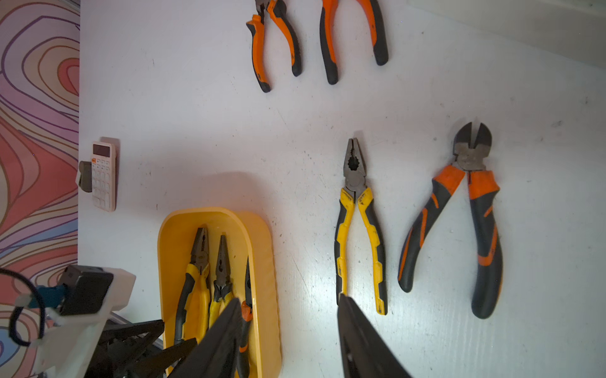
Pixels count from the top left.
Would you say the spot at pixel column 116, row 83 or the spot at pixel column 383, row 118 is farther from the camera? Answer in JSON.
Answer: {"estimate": "spot at pixel column 116, row 83"}
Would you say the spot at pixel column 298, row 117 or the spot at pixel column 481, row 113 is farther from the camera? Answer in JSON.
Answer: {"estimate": "spot at pixel column 298, row 117"}
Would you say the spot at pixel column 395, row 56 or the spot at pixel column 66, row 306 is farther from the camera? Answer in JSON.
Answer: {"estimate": "spot at pixel column 395, row 56"}
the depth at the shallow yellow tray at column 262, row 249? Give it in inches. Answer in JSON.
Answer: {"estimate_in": 10.0}
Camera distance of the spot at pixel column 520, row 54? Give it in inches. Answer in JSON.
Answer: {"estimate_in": 7.3}
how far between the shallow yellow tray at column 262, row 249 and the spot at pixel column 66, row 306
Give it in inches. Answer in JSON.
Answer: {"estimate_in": 6.7}
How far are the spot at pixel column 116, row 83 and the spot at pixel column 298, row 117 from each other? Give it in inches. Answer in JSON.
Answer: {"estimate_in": 17.8}
